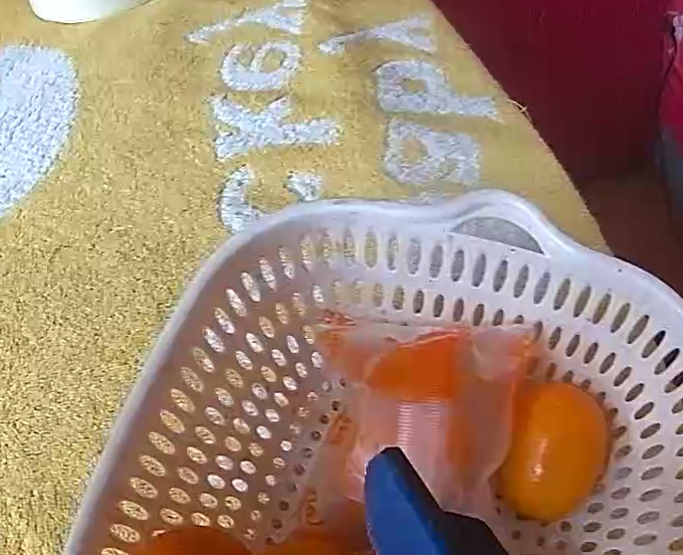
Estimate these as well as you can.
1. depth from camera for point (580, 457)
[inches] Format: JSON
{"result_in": 7.2}
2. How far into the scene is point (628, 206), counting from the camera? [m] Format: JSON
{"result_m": 1.156}
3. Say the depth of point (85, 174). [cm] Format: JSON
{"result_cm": 29.4}
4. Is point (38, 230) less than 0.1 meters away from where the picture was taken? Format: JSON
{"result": false}
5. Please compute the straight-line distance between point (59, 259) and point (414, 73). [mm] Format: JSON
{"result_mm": 211}
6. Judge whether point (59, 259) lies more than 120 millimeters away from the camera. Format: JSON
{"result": true}
